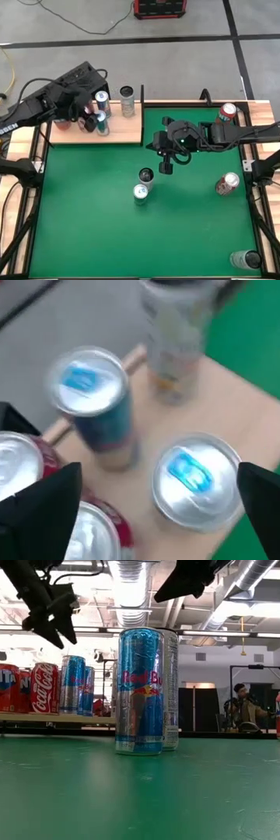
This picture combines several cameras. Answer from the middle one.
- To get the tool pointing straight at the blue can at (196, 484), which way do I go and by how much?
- 21mm right and 19mm down
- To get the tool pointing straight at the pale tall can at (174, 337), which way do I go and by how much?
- 19mm right and 53mm up
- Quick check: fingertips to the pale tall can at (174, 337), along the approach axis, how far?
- approx. 121mm
